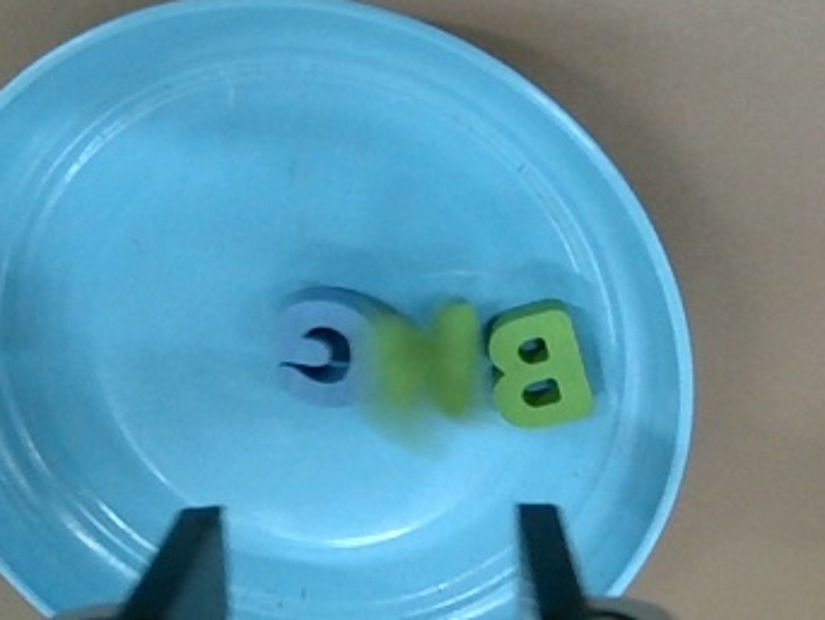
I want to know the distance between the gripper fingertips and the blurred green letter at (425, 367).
About 8.5 centimeters from the blurred green letter at (425, 367).
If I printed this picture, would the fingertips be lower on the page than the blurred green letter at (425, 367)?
Yes.
